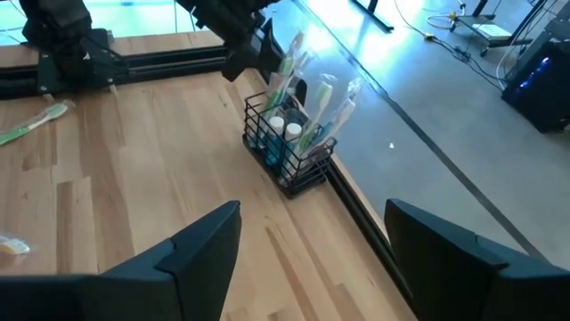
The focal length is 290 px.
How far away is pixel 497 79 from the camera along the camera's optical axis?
2586mm

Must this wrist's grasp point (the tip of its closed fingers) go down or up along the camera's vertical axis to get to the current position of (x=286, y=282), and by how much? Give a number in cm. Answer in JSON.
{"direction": "down", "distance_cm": 14.8}

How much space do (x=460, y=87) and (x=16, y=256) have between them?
2846 millimetres

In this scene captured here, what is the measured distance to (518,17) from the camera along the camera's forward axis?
3.27 meters

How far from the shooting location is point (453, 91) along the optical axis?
2382 mm

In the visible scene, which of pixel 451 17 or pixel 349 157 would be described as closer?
pixel 349 157

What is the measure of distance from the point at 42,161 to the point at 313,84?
1.89 m

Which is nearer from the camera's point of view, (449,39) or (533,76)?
(533,76)

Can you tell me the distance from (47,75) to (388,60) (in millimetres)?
2529

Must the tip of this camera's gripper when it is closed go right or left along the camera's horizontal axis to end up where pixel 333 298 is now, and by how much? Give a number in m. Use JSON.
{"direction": "right", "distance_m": 0.048}

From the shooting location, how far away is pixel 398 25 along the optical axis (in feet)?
10.00

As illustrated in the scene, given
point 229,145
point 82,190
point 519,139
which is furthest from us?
point 519,139

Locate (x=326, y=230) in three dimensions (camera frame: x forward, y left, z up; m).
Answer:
(0.452, -0.057, -0.110)

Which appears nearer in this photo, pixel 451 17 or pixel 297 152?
pixel 297 152

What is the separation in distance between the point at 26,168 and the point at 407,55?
112.20 inches

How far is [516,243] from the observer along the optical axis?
1.50m

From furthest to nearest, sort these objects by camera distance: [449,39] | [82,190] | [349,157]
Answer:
[449,39] → [349,157] → [82,190]

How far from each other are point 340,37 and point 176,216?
268.4cm

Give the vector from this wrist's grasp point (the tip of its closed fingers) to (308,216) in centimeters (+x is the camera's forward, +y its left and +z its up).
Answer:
(35.4, -1.9, -7.1)

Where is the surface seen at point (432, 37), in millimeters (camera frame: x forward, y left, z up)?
(2943, -1461, 1257)

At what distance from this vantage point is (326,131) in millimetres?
387

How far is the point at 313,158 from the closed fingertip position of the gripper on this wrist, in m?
0.32

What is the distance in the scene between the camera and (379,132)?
1.92 m

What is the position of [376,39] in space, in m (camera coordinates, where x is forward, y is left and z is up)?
(2.773, -0.830, 1.163)

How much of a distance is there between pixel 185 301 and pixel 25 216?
0.48m

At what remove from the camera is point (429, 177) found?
171.3cm

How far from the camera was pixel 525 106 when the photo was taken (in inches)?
89.14
